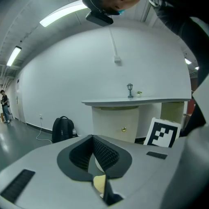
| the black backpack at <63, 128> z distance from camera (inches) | 28.3 |
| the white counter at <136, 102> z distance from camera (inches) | 10.5 |
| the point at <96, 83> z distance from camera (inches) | 33.4 |
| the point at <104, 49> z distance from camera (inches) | 30.7 |
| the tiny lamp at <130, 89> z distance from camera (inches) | 31.1 |
